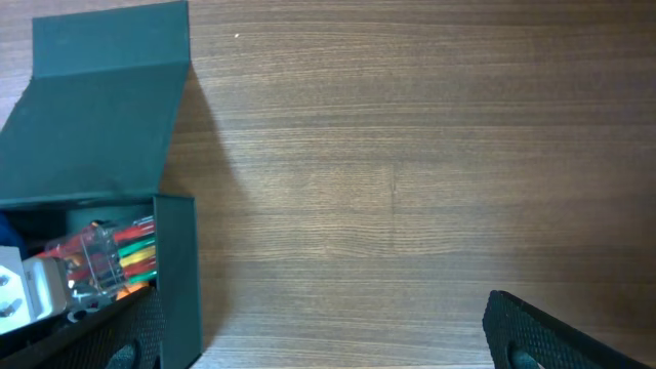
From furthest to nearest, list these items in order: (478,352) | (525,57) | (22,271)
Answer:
(525,57), (478,352), (22,271)

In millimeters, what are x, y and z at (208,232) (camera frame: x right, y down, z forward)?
(-134, 56, 383)

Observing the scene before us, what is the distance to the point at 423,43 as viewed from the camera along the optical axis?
388 mm

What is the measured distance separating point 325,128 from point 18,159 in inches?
12.68

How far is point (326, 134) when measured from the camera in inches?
15.17

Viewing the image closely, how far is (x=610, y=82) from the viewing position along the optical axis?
0.373 m

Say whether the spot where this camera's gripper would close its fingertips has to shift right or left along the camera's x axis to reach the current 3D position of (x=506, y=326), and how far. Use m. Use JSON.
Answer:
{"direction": "right", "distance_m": 0.046}

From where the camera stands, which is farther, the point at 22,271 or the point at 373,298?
the point at 373,298

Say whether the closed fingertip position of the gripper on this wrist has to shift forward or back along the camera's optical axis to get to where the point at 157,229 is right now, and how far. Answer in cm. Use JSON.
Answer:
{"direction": "forward", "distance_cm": 21.3}

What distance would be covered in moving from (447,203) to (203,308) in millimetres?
300

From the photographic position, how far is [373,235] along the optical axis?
0.373 metres

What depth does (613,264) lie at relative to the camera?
357 millimetres

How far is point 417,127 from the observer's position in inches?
14.97

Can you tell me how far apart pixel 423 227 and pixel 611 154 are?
0.734 feet

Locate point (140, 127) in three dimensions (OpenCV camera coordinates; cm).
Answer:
(-19.4, -5.9, 34.9)

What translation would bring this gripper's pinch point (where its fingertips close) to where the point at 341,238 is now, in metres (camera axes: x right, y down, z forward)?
(0.019, 0.027, 0.280)

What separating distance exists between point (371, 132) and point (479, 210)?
0.148m

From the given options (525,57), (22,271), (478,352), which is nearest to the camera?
(22,271)

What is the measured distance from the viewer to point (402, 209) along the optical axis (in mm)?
374

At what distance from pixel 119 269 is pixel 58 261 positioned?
0.345 feet

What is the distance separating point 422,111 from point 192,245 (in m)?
0.302

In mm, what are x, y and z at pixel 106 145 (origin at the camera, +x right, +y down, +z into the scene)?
(-225, -40, 340)

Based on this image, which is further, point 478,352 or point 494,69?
point 494,69

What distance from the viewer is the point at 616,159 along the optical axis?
36.5cm

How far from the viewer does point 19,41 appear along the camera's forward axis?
1.366ft

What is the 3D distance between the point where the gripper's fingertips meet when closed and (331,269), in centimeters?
28.5
